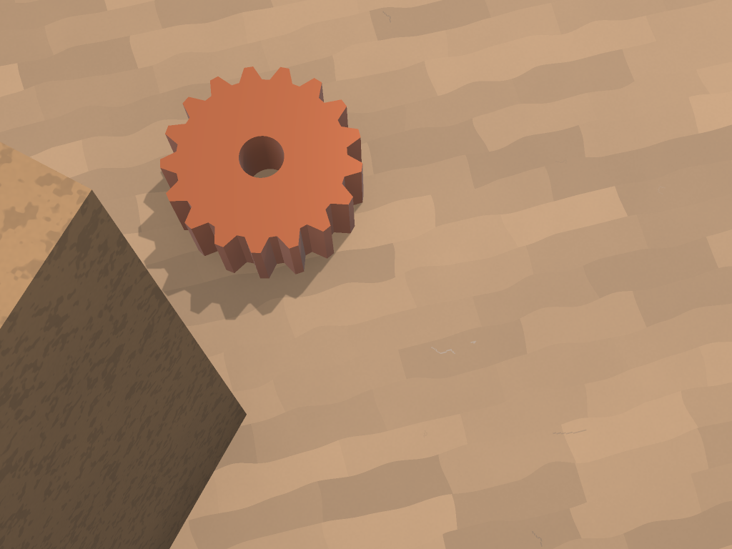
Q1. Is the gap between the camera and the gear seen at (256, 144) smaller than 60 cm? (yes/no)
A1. Yes.

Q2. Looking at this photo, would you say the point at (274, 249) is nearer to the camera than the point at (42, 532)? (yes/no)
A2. No.

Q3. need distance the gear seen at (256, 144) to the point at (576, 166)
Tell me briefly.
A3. The Euclidean distance from the gear seen at (256, 144) to the point at (576, 166) measures 10 cm.

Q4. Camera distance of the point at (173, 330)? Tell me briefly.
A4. The point at (173, 330) appears at a camera distance of 20 cm.

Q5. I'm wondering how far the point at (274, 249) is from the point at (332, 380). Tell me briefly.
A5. The distance of the point at (332, 380) from the point at (274, 249) is about 4 cm.

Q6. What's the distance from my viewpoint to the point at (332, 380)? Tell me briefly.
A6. Relative to the camera, the point at (332, 380) sits at a depth of 30 cm.

